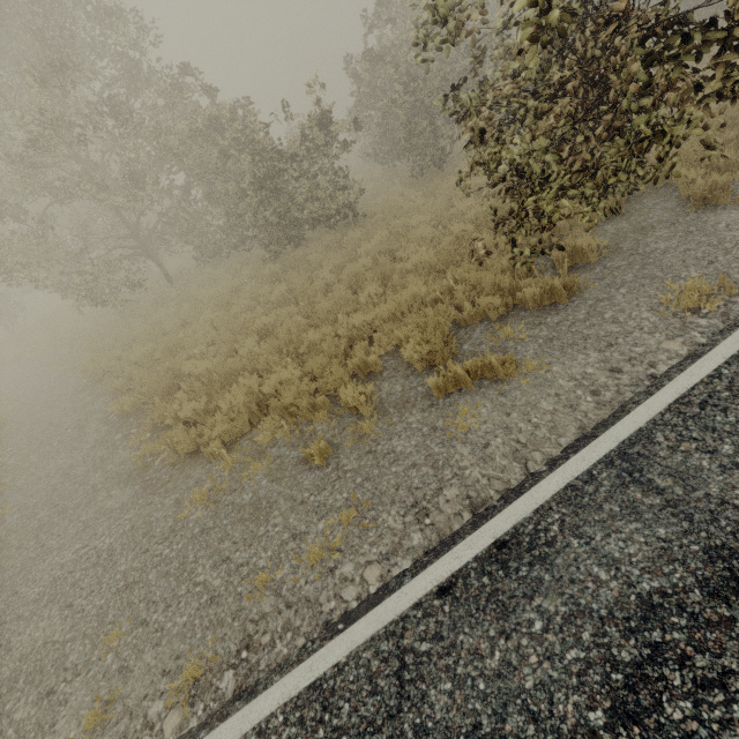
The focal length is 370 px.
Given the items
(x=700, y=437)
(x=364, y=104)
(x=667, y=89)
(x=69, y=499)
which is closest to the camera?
(x=700, y=437)

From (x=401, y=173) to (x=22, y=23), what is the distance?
12.6m

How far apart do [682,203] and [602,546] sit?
6485mm

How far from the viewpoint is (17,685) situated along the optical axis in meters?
3.93

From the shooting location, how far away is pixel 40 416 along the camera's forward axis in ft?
36.8

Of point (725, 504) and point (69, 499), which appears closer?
point (725, 504)

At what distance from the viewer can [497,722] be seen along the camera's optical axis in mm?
2189

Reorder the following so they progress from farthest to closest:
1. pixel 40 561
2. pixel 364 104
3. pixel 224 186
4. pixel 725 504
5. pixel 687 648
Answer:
pixel 364 104 > pixel 224 186 > pixel 40 561 > pixel 725 504 > pixel 687 648

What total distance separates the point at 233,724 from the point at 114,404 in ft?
29.3

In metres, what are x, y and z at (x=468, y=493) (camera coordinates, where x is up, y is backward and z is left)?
(-1.21, -3.61, -0.96)

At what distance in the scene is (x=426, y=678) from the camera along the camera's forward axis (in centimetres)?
250

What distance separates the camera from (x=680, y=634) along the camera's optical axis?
217 centimetres

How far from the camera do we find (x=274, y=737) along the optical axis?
102 inches

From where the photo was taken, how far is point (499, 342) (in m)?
5.25

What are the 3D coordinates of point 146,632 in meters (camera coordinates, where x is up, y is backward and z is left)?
(-2.72, -3.83, 2.31)

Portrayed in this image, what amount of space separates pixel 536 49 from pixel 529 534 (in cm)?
383

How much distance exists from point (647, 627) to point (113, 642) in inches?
191

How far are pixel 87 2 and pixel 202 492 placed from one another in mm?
16567

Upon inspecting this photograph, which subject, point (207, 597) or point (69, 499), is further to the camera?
point (69, 499)

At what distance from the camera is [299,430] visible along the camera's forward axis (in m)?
5.47

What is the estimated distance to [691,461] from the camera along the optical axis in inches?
114

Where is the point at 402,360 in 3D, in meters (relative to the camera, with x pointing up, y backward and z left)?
(0.14, -5.84, -0.52)

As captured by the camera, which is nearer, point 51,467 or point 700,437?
point 700,437
